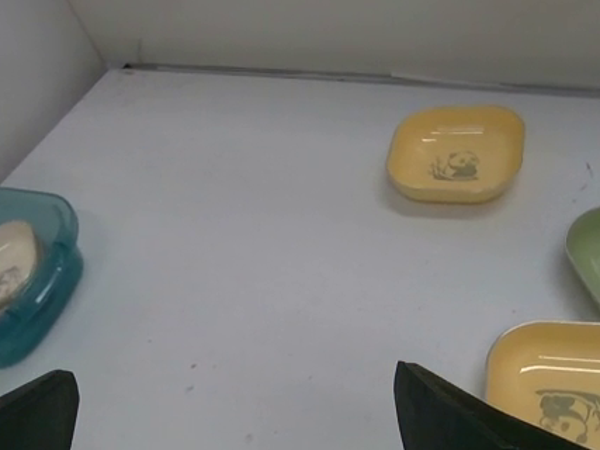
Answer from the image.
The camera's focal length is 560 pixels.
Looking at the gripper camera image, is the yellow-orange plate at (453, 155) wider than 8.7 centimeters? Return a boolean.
true
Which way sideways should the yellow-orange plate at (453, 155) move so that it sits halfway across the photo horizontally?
left
